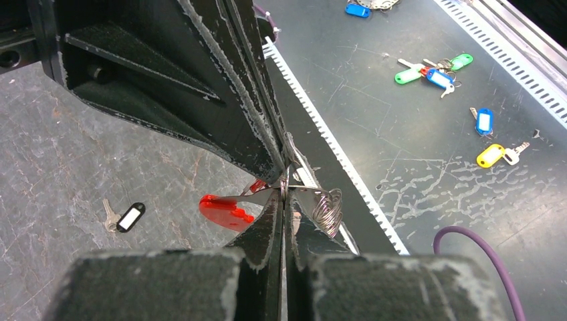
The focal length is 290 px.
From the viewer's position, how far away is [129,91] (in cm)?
10.5

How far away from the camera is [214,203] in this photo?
0.550ft

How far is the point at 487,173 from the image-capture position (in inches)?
16.97

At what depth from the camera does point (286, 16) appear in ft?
1.869

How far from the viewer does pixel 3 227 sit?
0.419 m

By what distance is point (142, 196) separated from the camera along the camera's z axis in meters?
0.433

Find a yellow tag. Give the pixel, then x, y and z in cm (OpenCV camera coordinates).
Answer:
[489,155], at (30.6, -0.9, 43.5)

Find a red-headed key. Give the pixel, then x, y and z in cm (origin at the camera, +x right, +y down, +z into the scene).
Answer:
(224, 210), at (-3.7, 2.9, 16.7)

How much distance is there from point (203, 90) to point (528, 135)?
1.785ft

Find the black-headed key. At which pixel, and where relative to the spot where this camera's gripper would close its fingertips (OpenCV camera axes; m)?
(130,217), offset (-0.226, 0.063, 0.267)

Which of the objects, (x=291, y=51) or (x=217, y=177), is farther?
(x=291, y=51)

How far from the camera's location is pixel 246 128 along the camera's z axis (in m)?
0.099

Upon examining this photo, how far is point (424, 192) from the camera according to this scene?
423 millimetres

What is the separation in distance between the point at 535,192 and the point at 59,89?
0.799m

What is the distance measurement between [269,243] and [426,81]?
50.8cm

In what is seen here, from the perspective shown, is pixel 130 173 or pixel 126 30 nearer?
pixel 126 30

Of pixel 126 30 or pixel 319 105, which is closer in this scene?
pixel 126 30

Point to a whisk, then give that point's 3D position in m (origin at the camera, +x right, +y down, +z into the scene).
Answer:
[327, 210], at (0.023, 0.029, 0.168)

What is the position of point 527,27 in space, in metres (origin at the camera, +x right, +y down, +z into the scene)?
(0.450, -0.251, 0.538)

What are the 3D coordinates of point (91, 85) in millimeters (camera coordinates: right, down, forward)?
(-69, -27, 100)

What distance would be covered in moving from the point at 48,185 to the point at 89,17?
48.1cm
